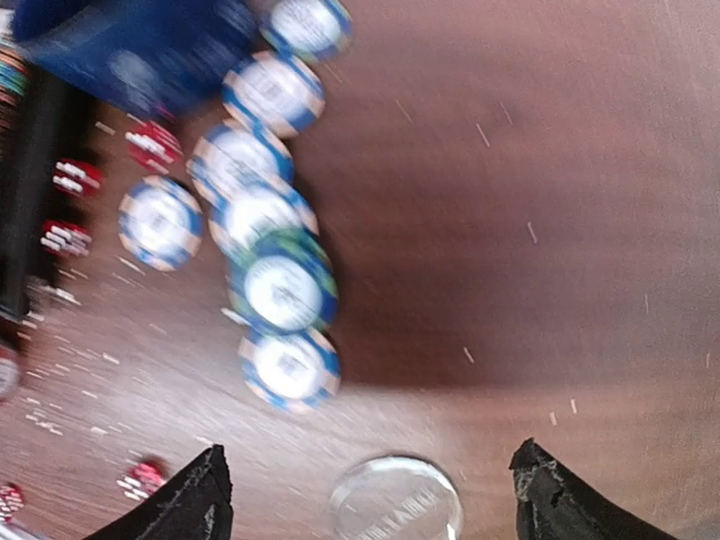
**Question:** Along the approach axis only, how far from the fingertips to the chip near (161, 216)? Reply in plain English.
**Answer:** The chip near (161, 216): 8.8 centimetres.

**Question:** sideways + vertical offset from gripper axis to the chip near (161, 216)
Reply in plain English.
**Answer:** Shift 9.4 centimetres to the left and 4.6 centimetres up.

